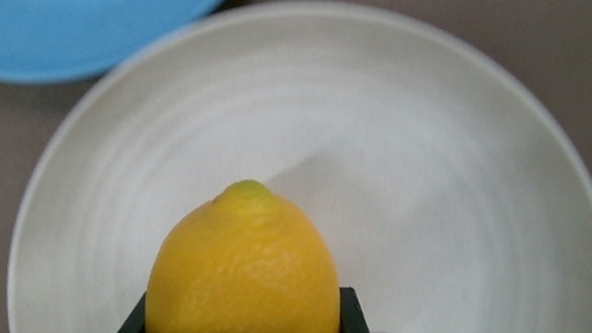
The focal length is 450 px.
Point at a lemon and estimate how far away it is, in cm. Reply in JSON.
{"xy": [243, 299], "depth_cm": 11.8}
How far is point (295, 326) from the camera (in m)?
0.120
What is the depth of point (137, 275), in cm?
19.0
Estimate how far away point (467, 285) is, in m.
0.184
